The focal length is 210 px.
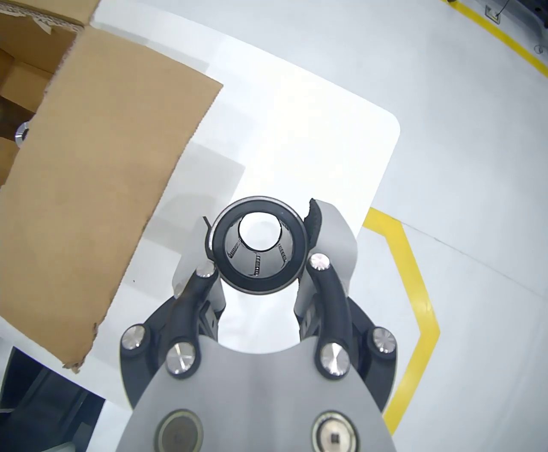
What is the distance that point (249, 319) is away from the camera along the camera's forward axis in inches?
11.78

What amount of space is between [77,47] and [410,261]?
45.47 inches

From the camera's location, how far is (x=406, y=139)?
37.86 inches

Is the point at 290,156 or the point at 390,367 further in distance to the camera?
the point at 290,156

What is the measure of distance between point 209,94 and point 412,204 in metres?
1.072

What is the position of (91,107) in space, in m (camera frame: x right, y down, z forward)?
(-0.124, -0.078, 0.137)

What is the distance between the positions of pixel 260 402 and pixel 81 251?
0.150 meters

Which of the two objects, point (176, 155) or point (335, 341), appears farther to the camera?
point (176, 155)

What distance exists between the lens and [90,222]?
0.133m

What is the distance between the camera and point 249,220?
30.5 cm

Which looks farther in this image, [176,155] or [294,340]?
[294,340]

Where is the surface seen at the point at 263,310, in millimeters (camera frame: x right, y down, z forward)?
(-5, 137, 300)

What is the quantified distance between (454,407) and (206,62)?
5.522ft

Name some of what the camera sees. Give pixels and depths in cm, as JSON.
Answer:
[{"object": "black sleeve", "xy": [257, 269], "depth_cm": 10.8}]

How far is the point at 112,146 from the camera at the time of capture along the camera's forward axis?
0.135 metres

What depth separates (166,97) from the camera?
137 mm

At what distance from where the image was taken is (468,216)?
37.03 inches

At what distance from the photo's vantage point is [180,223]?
30.0 centimetres
